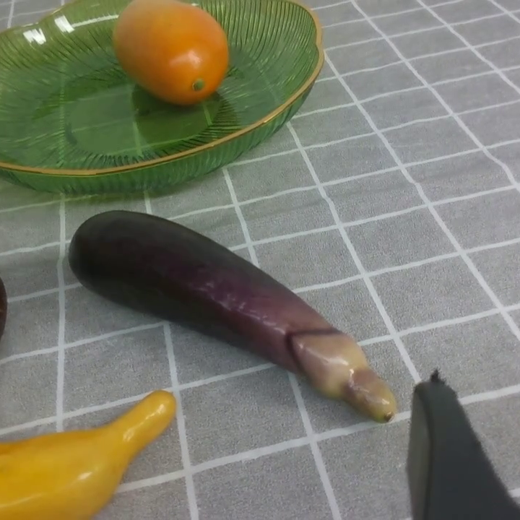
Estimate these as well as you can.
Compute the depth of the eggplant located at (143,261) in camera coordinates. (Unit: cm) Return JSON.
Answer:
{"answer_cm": 28.1}
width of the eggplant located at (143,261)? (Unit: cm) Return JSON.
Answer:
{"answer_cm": 3.4}
